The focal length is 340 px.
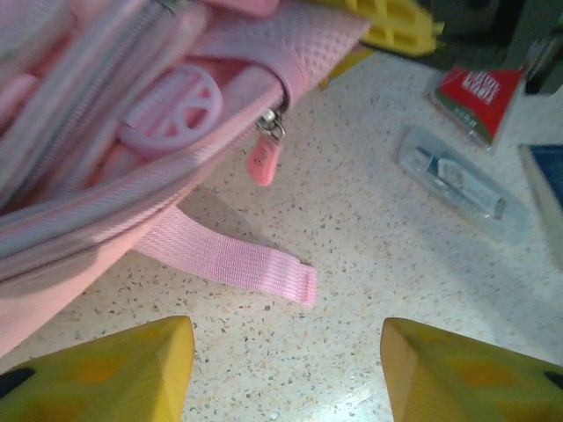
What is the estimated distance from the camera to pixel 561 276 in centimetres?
31.5

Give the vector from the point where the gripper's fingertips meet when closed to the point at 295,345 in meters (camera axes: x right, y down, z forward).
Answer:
(0.008, 0.052, 0.126)

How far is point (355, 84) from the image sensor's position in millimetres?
299

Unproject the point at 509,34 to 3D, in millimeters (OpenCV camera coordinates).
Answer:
(63, -49, 94)

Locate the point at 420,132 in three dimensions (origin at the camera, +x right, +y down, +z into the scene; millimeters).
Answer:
(123, -69, 303)

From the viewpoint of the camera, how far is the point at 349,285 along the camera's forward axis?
0.244 metres

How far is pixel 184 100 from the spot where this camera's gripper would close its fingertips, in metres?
0.076

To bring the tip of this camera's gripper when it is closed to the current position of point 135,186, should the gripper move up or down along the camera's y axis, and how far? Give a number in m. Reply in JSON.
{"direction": "up", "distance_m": 0.041}

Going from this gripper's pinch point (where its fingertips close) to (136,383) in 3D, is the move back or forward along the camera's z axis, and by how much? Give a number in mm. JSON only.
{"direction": "back", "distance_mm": 32}

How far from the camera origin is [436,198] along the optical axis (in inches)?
11.50

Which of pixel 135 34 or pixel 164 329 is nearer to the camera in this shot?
pixel 164 329

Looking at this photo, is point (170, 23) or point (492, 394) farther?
point (170, 23)

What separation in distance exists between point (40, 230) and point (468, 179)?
297 millimetres

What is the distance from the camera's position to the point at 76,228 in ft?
0.289

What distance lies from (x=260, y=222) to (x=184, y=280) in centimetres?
6.2

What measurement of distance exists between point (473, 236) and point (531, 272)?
0.223 feet

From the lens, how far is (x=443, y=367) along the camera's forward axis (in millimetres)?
64

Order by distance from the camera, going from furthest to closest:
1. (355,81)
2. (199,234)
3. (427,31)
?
(355,81)
(199,234)
(427,31)

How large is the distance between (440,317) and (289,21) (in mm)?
238

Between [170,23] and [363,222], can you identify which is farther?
[363,222]

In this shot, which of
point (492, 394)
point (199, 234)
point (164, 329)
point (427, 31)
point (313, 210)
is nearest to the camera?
point (492, 394)

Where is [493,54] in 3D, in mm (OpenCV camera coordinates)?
(65, -48, 104)

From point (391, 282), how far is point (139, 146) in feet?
0.690

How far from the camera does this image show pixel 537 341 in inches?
11.18

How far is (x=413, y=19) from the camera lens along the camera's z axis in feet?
0.337

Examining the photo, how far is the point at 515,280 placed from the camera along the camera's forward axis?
295mm

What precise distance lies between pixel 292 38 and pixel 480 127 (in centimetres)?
28.5
